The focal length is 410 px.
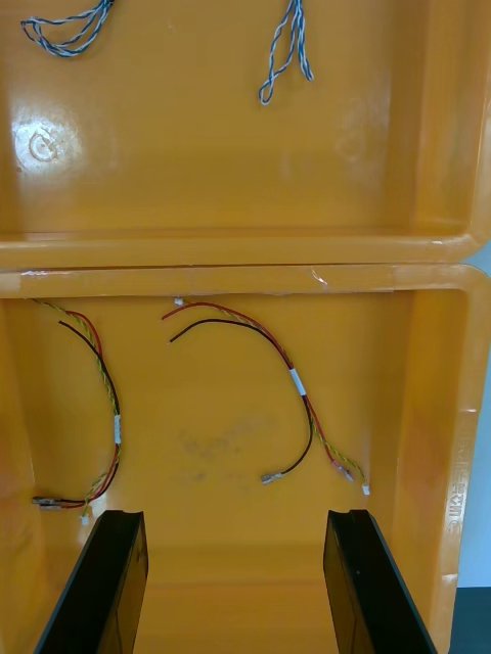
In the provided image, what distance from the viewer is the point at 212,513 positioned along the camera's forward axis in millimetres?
338

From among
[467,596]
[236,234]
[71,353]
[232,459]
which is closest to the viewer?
[236,234]

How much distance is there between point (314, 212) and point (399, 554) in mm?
287

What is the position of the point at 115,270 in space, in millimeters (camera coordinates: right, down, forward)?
(-68, -32, 226)

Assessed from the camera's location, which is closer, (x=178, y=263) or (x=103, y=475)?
(x=178, y=263)

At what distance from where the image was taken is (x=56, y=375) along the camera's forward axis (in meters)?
0.31

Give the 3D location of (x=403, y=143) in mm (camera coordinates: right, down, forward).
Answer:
(113, -124, 270)

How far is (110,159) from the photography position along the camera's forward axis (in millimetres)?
271

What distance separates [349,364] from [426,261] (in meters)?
0.11

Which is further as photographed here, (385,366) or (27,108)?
(385,366)

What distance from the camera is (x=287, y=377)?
31.0cm

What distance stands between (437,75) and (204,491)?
0.34m

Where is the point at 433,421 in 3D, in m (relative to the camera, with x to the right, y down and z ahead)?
(0.135, 0.065, 0.275)

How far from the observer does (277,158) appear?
0.27m

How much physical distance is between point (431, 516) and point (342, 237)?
20.5 centimetres

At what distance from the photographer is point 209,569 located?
352mm

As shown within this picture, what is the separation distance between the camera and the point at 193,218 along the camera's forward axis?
281mm

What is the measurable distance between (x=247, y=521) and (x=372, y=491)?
0.356 feet

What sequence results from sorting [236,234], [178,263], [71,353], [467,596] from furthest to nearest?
1. [467,596]
2. [71,353]
3. [236,234]
4. [178,263]

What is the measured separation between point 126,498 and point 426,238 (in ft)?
0.97

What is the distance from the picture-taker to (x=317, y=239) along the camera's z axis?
0.23m

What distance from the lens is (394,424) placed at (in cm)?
32.0

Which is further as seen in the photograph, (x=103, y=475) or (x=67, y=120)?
(x=103, y=475)
